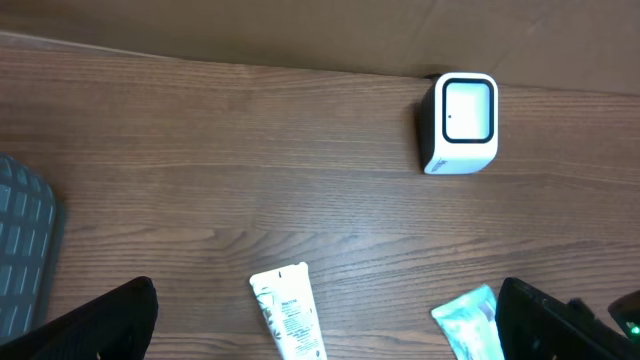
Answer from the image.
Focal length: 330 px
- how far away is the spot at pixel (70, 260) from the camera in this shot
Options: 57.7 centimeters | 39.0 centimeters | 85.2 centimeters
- 39.0 centimeters
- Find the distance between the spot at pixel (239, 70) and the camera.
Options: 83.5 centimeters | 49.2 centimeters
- 49.2 centimeters
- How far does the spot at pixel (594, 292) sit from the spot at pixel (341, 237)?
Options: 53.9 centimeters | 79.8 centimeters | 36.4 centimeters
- 36.4 centimeters
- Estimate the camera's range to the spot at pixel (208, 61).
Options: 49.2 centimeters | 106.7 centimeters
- 49.2 centimeters
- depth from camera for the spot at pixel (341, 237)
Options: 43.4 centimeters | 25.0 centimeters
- 43.4 centimeters
